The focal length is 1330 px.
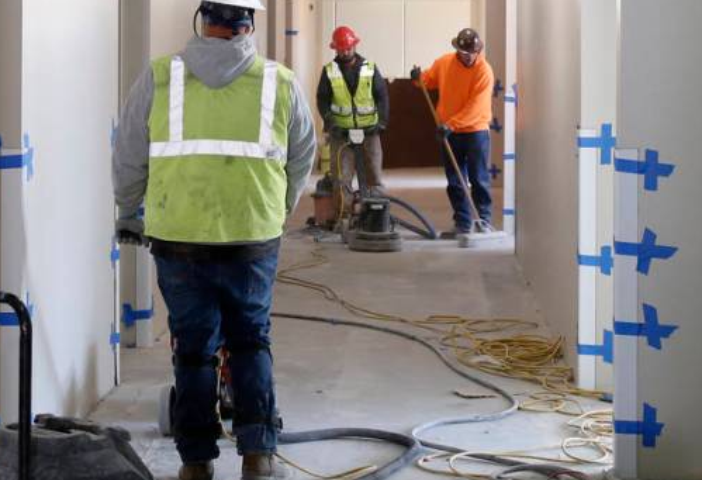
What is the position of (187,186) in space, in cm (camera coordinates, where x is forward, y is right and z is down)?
(401, -49, -16)

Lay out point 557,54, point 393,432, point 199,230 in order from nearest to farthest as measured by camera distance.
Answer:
1. point 199,230
2. point 393,432
3. point 557,54

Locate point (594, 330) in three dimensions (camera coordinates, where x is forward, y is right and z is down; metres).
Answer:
(5.56, 1.00, 0.37)

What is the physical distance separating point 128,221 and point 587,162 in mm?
2139

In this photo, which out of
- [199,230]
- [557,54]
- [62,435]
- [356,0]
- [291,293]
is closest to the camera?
[62,435]

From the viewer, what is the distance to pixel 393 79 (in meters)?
16.9

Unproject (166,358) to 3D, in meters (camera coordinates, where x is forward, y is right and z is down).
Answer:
(6.12, -0.84, 0.54)

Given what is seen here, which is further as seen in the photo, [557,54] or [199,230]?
[557,54]

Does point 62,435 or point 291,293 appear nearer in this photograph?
point 62,435

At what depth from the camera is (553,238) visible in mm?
6615

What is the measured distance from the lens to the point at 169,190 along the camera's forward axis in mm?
4033

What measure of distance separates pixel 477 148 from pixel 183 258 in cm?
626

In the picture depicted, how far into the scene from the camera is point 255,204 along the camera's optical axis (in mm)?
4057

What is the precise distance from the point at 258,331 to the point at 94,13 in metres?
1.67

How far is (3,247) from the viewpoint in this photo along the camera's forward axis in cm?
432

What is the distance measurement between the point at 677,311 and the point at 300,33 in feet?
32.0

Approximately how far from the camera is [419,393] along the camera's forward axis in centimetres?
552

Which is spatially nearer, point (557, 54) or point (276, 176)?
point (276, 176)

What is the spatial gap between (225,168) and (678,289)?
4.88 ft

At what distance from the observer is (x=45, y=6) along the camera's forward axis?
4.50m

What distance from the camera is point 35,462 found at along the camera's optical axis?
2588mm

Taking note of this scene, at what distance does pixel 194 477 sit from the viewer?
420cm

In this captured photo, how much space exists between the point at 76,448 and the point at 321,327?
4293 mm
